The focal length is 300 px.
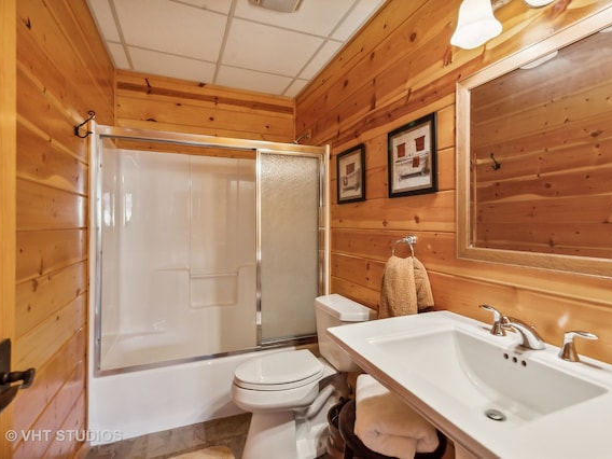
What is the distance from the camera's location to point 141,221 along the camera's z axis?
97.6 inches

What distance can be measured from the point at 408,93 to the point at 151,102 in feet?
6.64

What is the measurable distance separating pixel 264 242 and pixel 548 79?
5.51 feet

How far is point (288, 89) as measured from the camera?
2.64 meters

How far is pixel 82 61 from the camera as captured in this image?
160cm

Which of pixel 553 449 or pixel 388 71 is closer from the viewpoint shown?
pixel 553 449

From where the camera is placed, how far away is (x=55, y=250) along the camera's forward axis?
50.6 inches

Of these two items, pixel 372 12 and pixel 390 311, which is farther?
pixel 372 12

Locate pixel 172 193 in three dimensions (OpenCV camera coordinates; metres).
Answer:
(-1.10, -0.30, 2.55)

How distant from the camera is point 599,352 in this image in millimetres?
769

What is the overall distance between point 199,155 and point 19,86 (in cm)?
165

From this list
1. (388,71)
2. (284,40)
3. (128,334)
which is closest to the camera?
(388,71)

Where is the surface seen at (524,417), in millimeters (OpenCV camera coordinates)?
(571, 492, 782)

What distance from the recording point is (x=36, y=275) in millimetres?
1100

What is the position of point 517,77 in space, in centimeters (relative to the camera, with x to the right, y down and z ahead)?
(69, -50, 98)

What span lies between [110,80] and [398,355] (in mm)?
2589

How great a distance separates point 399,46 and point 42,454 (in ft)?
7.59

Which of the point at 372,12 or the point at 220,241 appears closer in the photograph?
the point at 372,12

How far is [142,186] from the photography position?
8.12 ft

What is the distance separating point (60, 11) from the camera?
1319 millimetres

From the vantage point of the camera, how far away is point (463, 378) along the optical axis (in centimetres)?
95

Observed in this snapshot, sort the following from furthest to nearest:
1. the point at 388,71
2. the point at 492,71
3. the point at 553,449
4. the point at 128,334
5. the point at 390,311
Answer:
the point at 128,334, the point at 388,71, the point at 390,311, the point at 492,71, the point at 553,449

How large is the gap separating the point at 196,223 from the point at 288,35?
5.23ft
